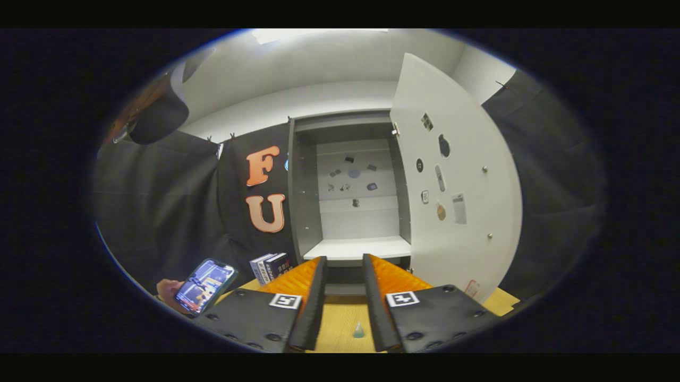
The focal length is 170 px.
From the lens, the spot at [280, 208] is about 103.0cm away.
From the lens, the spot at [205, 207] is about 98.7cm away.
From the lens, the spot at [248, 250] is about 105.8cm away.
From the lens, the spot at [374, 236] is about 83.7cm away.
